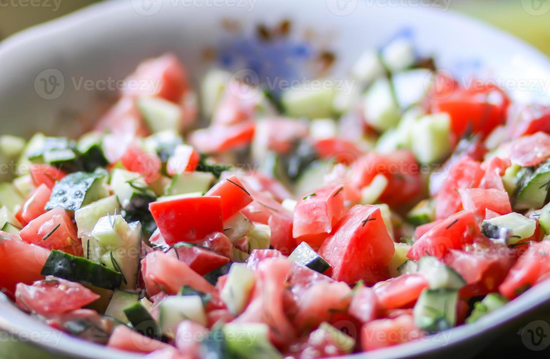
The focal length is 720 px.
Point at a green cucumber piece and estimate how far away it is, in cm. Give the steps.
Position in the image: (81, 270)
Endpoints: (45, 261), (121, 281)
Span in the image = √((121 − 45)² + (281 − 261)²) = 79 px
Real span ≈ 2.6 cm
Distance = focal length × real span / span in the image = 720 × 2.6 / 79 = 23.7 cm
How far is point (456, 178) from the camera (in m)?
0.282
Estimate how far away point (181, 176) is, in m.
0.279
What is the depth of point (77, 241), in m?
0.259
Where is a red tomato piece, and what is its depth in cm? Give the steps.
Position in the image: (52, 296)
Endpoints: (15, 297), (99, 296)
Span in the image = √((99 − 15)² + (297 − 296)²) = 84 px
Real span ≈ 2.7 cm
Distance = focal length × real span / span in the image = 720 × 2.7 / 84 = 23.1 cm
